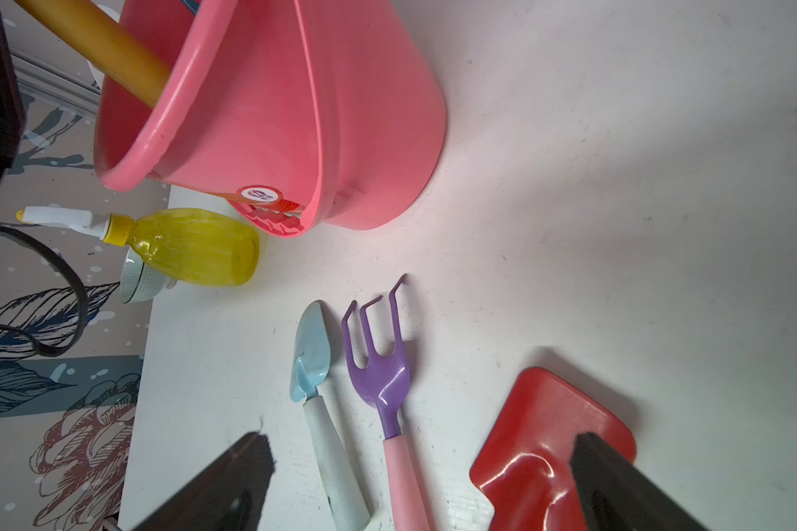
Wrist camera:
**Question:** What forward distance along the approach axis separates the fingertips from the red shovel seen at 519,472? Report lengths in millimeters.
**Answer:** Around 55 mm forward.

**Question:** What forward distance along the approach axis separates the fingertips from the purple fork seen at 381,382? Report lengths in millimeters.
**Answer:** Around 115 mm forward.

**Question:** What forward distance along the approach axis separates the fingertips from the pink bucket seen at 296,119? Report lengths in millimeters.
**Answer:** Around 110 mm forward.

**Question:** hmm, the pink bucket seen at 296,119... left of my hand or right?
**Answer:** left

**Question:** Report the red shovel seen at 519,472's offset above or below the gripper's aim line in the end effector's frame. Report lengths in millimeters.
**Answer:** The up/down offset of the red shovel seen at 519,472 from the tool axis, in gripper coordinates, is 98 mm down.

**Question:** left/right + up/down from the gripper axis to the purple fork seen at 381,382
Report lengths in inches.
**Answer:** To center the purple fork seen at 381,382 on the tool axis, the gripper moves 1.3 in left and 3.6 in down.

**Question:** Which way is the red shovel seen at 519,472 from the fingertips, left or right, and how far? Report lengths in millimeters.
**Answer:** For the red shovel seen at 519,472: 58 mm right.

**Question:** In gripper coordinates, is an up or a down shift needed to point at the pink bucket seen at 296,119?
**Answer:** In the gripper frame, pointing straight at the pink bucket seen at 296,119 requires the gripper to move up.

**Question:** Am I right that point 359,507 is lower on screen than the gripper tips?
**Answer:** Yes.

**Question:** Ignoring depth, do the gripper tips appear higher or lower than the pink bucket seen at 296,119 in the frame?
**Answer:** The gripper tips are lower in the frame.

